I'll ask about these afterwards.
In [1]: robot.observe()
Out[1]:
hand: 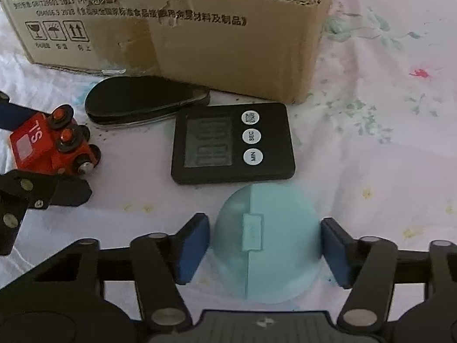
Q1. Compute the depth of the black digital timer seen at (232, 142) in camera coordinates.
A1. 0.185 m

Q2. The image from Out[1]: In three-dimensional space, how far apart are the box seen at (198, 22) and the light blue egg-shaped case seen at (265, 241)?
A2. 0.119 m

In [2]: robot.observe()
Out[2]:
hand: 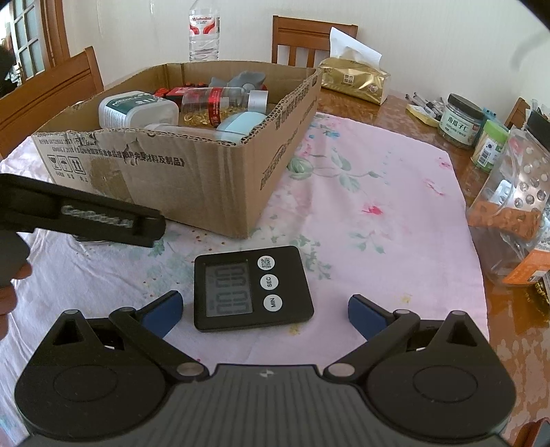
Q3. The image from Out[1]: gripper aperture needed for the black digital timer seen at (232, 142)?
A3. 0.069 m

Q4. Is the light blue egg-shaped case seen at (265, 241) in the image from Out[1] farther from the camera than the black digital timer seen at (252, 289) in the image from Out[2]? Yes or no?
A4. no

